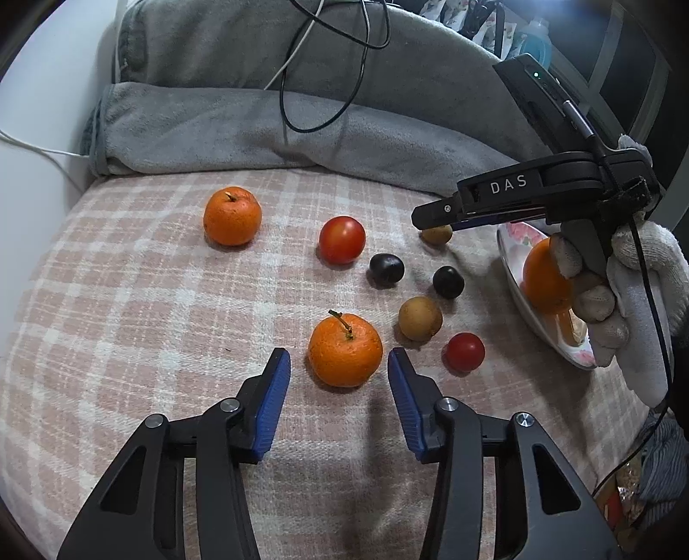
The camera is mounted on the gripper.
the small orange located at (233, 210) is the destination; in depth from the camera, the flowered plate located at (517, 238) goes closer
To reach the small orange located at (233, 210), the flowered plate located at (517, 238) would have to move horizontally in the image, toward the left.
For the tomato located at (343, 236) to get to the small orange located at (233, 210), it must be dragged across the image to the left.
